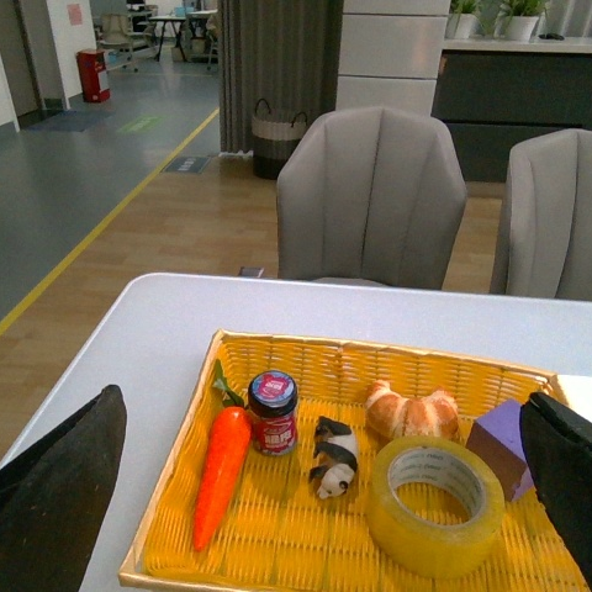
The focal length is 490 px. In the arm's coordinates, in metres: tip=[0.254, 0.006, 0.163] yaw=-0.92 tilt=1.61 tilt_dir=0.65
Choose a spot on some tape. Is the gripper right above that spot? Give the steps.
Tape: pixel (427, 550)
Where the gripper would land: below the picture
Gap right in the picture ≈ 0.120 m
Gap up in the picture ≈ 0.165 m
Picture right, in the arm's axes = (cos(yaw), sin(yaw)) = (cos(-0.92), sin(-0.92)) = (0.606, -0.796)
Picture up, in the arm's axes = (-sin(yaw), cos(yaw)) = (0.796, 0.606)
Move = gap right × picture right + gap up × picture up = 0.120 × (0.606, -0.796) + 0.165 × (0.796, 0.606) = (0.204, 0.004) m
New position = tip + move = (0.254, 0.006) + (0.204, 0.004) = (0.458, 0.010) m
Distance to move = √(0.204² + 0.004²) = 0.204 m
Lined up (within 0.02 m)? 0.204 ≥ 0.02, so no
